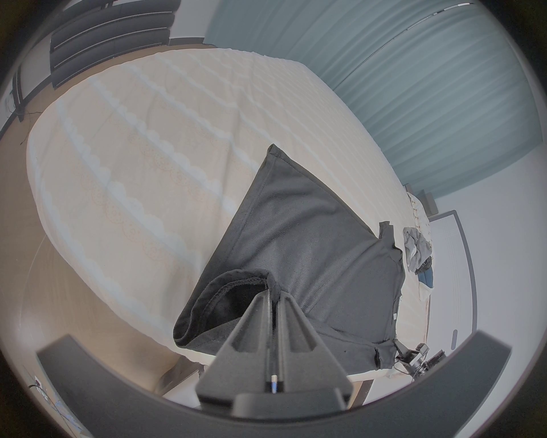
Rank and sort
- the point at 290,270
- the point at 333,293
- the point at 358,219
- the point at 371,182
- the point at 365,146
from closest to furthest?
the point at 290,270 → the point at 333,293 → the point at 358,219 → the point at 371,182 → the point at 365,146

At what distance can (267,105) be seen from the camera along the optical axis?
0.958 ft

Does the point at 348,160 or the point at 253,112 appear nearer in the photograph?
the point at 253,112

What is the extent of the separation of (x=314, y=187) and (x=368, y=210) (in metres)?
0.25

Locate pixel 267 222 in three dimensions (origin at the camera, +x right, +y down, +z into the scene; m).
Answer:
(-0.006, 0.005, 0.195)

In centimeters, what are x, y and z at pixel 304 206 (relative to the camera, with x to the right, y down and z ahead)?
(5.3, -2.1, 24.1)

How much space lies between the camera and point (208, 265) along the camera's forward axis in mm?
143

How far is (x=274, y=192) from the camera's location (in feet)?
0.71

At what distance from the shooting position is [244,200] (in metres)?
0.19

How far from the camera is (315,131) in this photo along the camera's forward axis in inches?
14.53

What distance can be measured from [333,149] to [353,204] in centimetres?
17.5

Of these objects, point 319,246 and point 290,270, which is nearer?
point 290,270

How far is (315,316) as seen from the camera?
19.0cm

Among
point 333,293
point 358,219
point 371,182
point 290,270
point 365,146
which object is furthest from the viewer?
point 365,146

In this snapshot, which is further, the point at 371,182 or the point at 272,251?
the point at 371,182

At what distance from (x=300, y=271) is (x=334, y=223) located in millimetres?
127

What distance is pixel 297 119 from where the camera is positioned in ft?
1.11

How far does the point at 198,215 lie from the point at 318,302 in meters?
0.20

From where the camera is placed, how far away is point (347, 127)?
0.58 meters

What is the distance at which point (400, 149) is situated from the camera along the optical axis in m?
1.11

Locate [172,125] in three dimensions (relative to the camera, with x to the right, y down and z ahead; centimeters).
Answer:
(-13.9, -13.1, 16.1)

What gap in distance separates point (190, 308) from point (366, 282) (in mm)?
341

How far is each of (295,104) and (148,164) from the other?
42.6 centimetres
